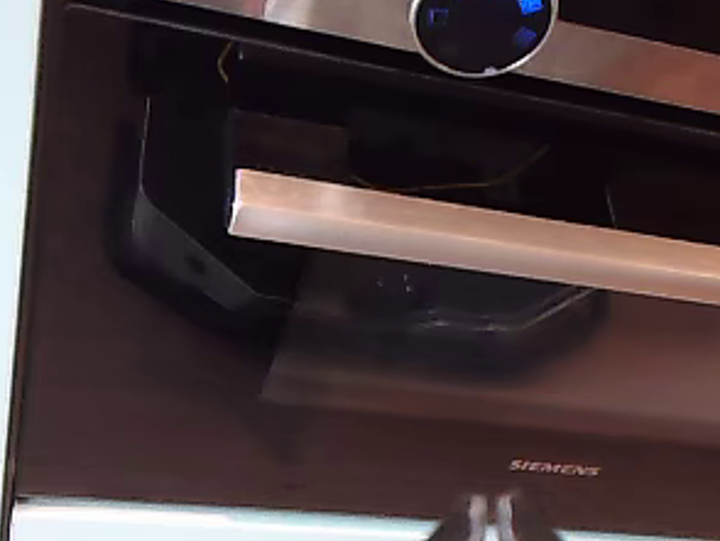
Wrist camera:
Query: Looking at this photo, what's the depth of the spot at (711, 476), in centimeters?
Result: Roughly 67.9 cm from the viewpoint.
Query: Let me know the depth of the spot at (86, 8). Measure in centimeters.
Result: The depth is 39.3 cm.
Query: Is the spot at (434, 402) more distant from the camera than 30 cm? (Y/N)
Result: Y
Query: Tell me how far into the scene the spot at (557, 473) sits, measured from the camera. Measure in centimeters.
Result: It's about 66.7 cm away.
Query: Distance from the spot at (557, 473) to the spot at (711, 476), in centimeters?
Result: Around 10.2 cm, point to point.
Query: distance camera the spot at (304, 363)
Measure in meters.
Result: Roughly 0.559 m from the viewpoint.
